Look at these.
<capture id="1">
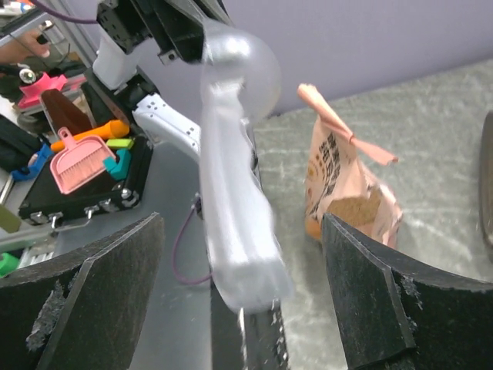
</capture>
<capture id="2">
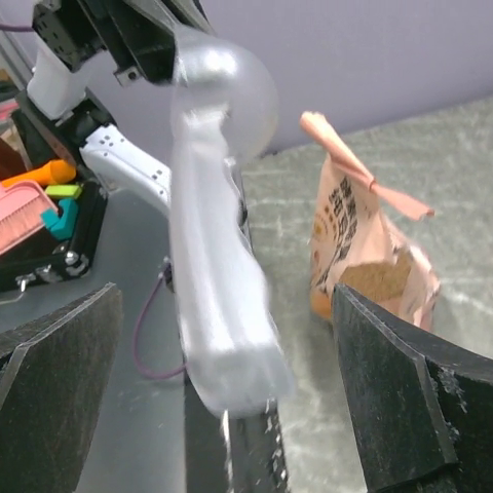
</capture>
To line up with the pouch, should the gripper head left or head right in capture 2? right
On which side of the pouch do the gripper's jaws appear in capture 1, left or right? left
